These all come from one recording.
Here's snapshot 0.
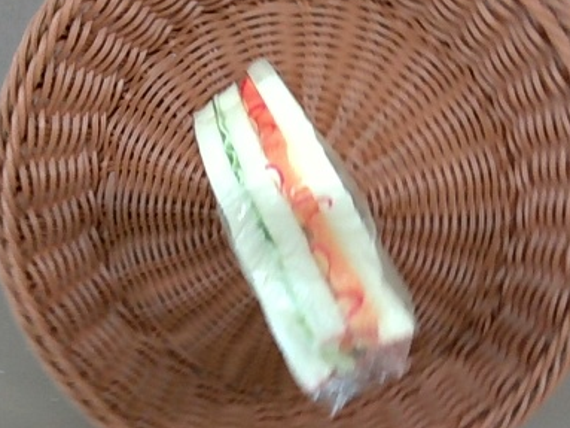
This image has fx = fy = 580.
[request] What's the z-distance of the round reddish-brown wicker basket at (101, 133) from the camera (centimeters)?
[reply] About 30.3cm.
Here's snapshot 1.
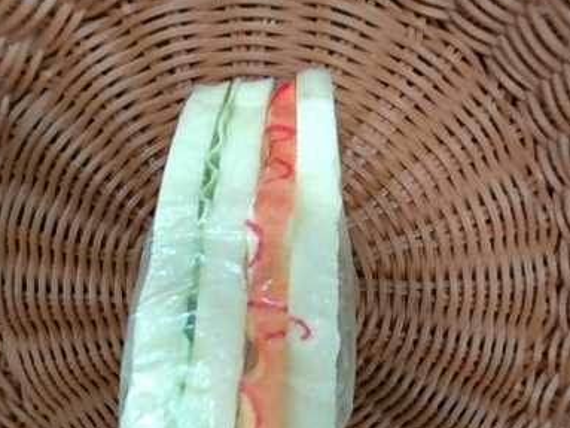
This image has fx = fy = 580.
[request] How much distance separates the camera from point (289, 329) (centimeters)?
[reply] Its depth is about 13.2cm.
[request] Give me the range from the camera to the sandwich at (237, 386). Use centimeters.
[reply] The depth is 12.4cm.
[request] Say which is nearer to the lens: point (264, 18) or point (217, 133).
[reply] Should be point (217, 133).
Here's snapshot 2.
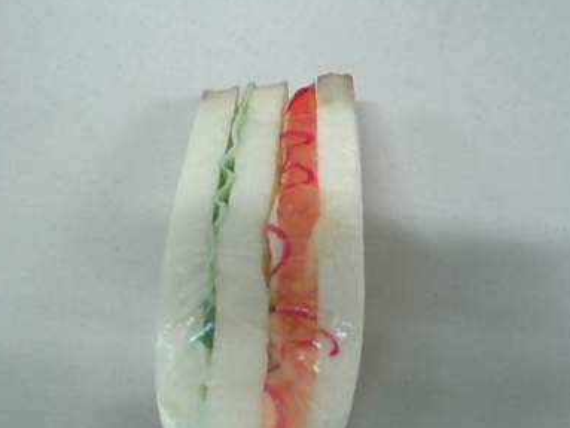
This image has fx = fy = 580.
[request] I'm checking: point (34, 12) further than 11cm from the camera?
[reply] yes
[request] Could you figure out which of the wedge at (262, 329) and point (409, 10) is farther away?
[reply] Point (409, 10) sits farther back.
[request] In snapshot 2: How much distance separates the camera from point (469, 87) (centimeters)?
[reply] I'd say 20.2cm.
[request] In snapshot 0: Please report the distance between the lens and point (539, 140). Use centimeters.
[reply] The camera is 27.9cm from point (539, 140).
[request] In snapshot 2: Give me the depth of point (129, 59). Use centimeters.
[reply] I'd estimate 20.5cm.
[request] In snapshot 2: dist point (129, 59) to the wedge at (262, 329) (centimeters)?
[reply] Around 12.3cm.
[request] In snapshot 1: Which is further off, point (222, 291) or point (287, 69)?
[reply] It would be point (287, 69).
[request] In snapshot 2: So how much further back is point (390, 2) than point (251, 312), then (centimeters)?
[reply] Just about 7.5cm.
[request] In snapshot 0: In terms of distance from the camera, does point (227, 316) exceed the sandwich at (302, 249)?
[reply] yes
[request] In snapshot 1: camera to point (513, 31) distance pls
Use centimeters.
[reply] Roughly 18.9cm from the viewpoint.
